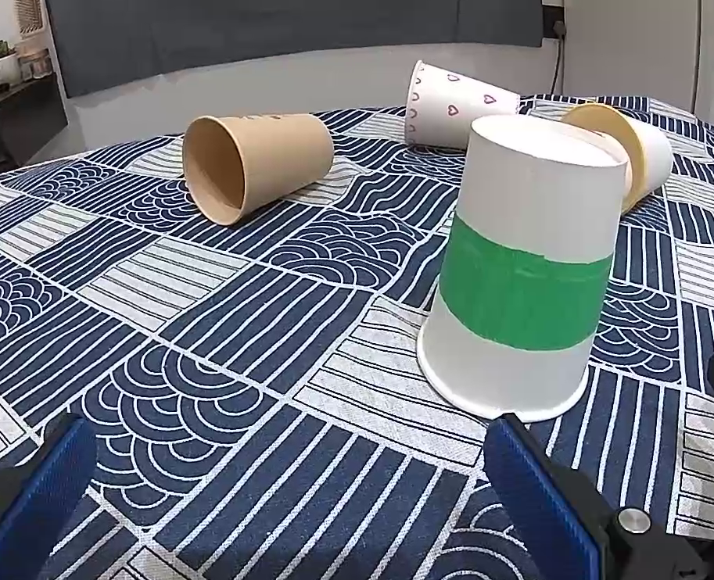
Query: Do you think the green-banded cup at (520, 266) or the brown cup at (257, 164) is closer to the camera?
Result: The green-banded cup
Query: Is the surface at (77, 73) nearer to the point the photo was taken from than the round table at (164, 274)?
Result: No
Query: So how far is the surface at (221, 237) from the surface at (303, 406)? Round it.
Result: 15 cm
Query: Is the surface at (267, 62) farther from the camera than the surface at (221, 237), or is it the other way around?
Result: The surface at (267, 62)
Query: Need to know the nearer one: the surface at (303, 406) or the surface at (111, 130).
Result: The surface at (303, 406)
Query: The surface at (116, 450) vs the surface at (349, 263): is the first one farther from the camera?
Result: No
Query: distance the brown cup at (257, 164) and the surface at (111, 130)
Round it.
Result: 90 cm
